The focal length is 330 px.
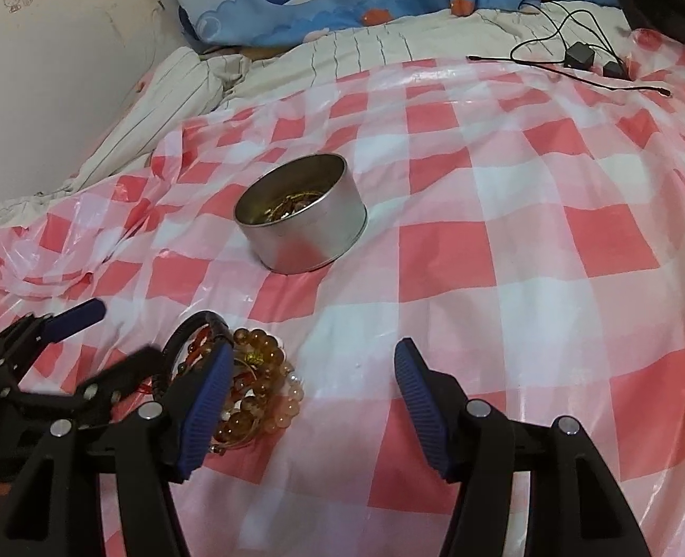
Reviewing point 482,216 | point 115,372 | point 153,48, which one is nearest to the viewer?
point 115,372

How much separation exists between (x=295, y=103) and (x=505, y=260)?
46.1 centimetres

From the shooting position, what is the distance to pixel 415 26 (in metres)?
0.615

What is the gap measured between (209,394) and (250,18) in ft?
3.325

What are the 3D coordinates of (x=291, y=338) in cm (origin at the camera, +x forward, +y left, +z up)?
(19.4, 3.1, -3.7)

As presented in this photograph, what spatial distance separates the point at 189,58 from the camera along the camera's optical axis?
645mm

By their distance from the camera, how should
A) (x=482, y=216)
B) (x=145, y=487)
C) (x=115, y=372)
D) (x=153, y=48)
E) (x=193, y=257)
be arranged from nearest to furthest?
(x=145, y=487) → (x=115, y=372) → (x=482, y=216) → (x=193, y=257) → (x=153, y=48)

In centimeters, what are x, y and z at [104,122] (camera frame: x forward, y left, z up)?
(63.0, 63.9, 42.4)

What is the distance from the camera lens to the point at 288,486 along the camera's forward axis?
0.425 feet

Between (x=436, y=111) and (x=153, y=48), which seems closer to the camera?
(x=436, y=111)

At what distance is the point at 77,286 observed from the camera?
311 millimetres

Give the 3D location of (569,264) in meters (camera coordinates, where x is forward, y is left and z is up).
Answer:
(0.147, -0.126, 0.006)

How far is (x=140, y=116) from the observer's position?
566 mm

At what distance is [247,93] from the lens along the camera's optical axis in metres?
0.688

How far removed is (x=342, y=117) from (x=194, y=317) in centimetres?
33.4

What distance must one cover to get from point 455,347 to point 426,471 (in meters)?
0.060

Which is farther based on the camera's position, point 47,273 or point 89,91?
point 89,91

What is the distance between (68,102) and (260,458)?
3.398 feet

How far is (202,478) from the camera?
0.143m

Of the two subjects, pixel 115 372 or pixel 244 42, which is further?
pixel 244 42

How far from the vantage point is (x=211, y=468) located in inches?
5.79

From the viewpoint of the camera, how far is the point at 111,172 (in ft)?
1.764

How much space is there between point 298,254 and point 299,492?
0.159 m
